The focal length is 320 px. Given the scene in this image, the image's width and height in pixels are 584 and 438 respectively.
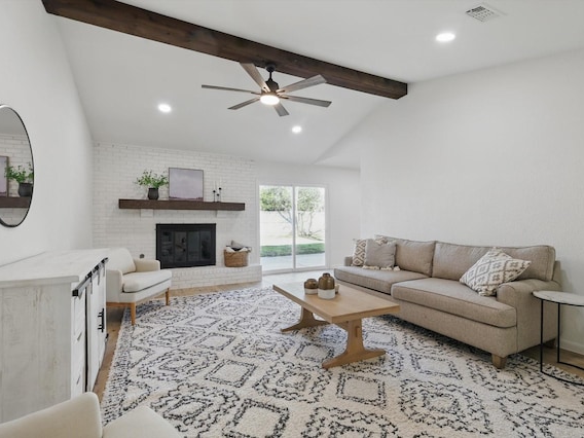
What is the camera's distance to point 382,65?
3718mm

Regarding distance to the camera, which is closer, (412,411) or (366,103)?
(412,411)

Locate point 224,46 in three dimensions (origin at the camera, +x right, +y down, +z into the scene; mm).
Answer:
(-652, -1670, 3090)

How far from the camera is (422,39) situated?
9.85 feet

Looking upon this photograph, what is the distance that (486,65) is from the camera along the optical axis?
3458mm

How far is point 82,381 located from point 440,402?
2.13 m

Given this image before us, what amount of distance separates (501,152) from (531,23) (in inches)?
49.9

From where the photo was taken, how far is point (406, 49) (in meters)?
3.26

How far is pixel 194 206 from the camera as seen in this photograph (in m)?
5.54

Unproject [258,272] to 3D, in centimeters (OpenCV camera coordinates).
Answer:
(-62, 101, 595)

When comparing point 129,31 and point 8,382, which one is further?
point 129,31

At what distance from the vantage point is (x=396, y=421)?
1818mm

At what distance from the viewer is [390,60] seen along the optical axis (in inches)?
140

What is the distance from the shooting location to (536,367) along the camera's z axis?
2510mm

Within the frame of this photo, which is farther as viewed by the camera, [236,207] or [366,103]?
[236,207]

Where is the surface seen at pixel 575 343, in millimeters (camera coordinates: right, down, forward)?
(2517, 1109, 2832)

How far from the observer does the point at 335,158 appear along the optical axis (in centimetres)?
646

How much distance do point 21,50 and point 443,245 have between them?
13.8 feet

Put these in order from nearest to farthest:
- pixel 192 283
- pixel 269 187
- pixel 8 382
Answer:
pixel 8 382, pixel 192 283, pixel 269 187

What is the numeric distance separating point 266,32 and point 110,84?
6.96 ft

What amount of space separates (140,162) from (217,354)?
3.90 metres

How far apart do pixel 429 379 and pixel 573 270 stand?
1.79m

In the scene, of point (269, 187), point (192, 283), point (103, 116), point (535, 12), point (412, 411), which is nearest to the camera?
point (412, 411)
